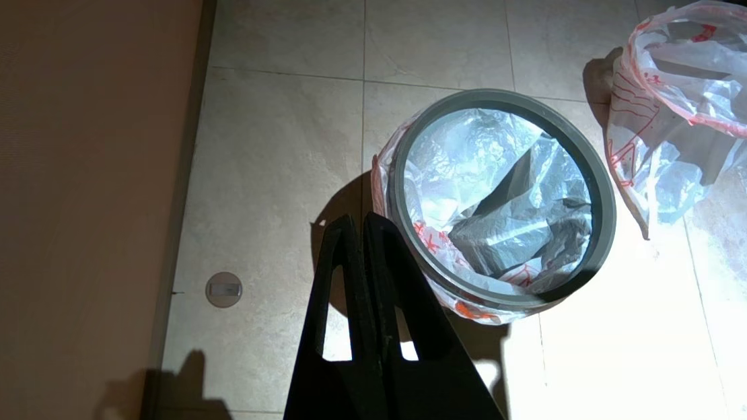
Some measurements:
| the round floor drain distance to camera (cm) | 70.2 |
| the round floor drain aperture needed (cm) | 5.9 |
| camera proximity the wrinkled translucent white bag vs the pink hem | wrinkled translucent white bag |
